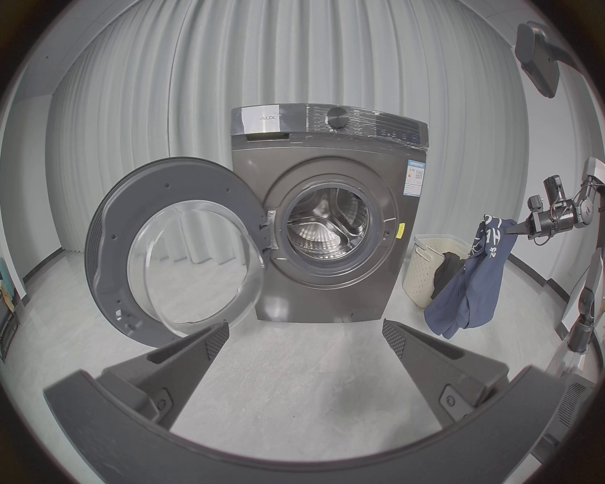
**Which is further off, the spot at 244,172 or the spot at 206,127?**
the spot at 206,127

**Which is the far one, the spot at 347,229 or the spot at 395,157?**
the spot at 347,229

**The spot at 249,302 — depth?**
14.8 inches

